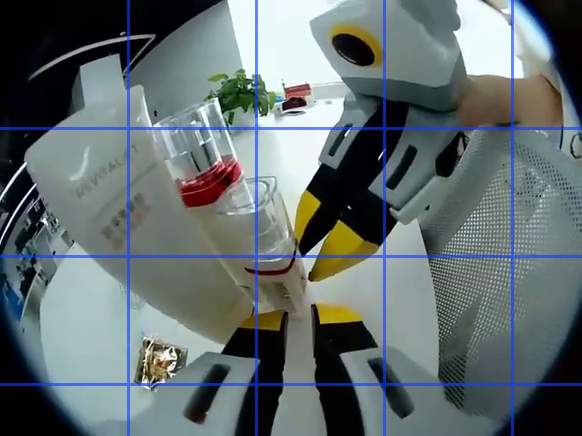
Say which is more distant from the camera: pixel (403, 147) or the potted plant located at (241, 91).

The potted plant located at (241, 91).

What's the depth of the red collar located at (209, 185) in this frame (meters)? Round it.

About 0.09 metres.

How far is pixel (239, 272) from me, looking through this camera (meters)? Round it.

About 0.10 metres.

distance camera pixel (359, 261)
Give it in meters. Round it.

About 0.10 metres.

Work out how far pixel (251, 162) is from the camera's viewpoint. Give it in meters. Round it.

About 0.46 metres.

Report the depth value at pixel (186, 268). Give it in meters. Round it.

About 0.07 metres.

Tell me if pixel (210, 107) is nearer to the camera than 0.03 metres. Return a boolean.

False

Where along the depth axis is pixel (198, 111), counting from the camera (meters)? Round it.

About 0.07 metres.

